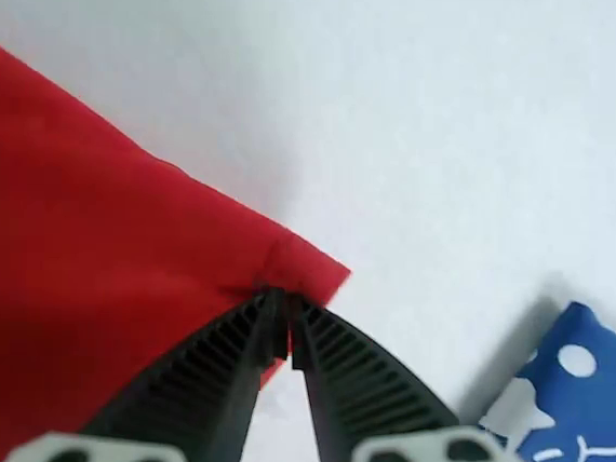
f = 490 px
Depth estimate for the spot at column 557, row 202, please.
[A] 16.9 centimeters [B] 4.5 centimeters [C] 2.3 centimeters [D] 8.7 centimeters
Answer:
A
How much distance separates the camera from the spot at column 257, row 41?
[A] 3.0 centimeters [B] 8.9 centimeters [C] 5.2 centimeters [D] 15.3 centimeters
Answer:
D
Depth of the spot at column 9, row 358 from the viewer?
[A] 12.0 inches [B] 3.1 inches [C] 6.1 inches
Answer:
C
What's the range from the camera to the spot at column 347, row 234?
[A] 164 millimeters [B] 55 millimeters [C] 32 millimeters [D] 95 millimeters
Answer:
A
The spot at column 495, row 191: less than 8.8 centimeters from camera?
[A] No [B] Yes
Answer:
A
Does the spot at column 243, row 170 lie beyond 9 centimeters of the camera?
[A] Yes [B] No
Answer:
A
